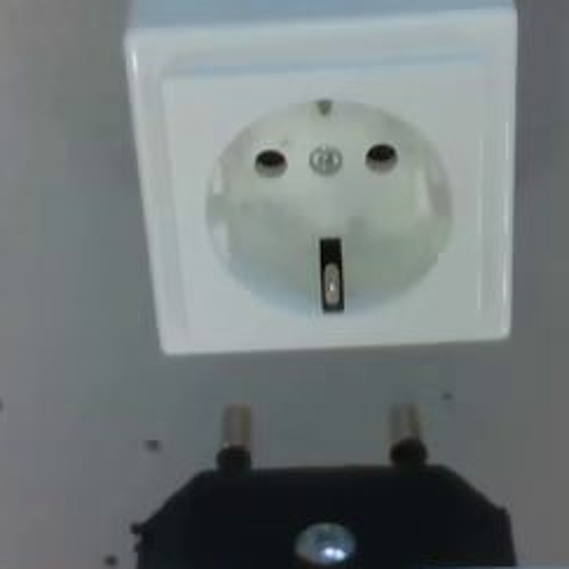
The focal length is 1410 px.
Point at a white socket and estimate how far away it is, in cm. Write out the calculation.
Pixel: (321, 69)
Edges: (136, 142), (515, 125)
Apparent size = sqrt((515 - 136)^2 + (142 - 125)^2) = 379 px
Real size: about 5.9 cm
Depth = focal length * real size / apparent size = 1410 * 5.9 / 379 = 21.9 cm
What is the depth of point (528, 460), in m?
0.313
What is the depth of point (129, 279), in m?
0.292
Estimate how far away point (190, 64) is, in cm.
21.5
